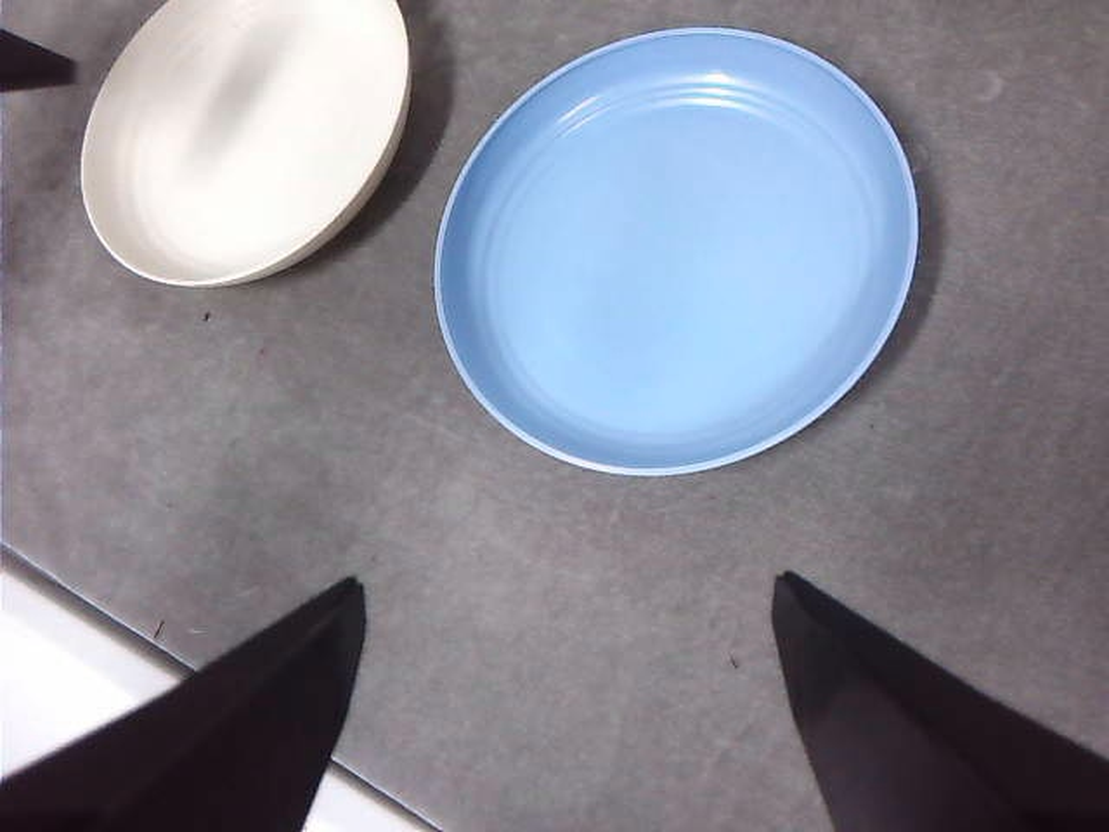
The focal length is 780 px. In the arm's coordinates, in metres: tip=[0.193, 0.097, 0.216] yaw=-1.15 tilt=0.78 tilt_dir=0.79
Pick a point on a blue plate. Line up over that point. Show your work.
Blue plate: pixel (676, 255)
Where the gripper would land: (735, 656)
Error right in the picture ≈ -0.014 m
Error up in the picture ≈ 0.169 m
Picture right, in the arm's axes = (cos(yaw), sin(yaw)) = (cos(-1.15), sin(-1.15)) = (0.408, -0.913)
Picture up, in the arm's axes = (-sin(yaw), cos(yaw)) = (0.913, 0.408)
Move = error right × picture right + error up × picture up = -0.014 × (0.408, -0.913) + 0.169 × (0.913, 0.408) = (0.149, 0.082) m
New position = tip + move = (0.193, 0.097) + (0.149, 0.082) = (0.342, 0.179) m
Length of the move = √(0.149² + 0.082²) = 0.170 m
Lined up already (within 0.02 m)? 0.170 ≥ 0.02, so no
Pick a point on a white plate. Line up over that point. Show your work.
White plate: pixel (248, 117)
Where the gripper would land: (735, 656)
Error right in the picture ≈ -0.247 m
Error up in the picture ≈ 0.286 m
Picture right, in the arm's axes = (cos(yaw), sin(yaw)) = (cos(-1.15), sin(-1.15)) = (0.408, -0.913)
Picture up, in the arm's axes = (-sin(yaw), cos(yaw)) = (0.913, 0.408)
Move = error right × picture right + error up × picture up = -0.247 × (0.408, -0.913) + 0.286 × (0.913, 0.408) = (0.160, 0.342) m
New position = tip + move = (0.193, 0.097) + (0.160, 0.342) = (0.353, 0.439) m
Length of the move = √(0.160² + 0.342²) = 0.378 m
Lined up already (within 0.02 m)? 0.378 ≥ 0.02, so no
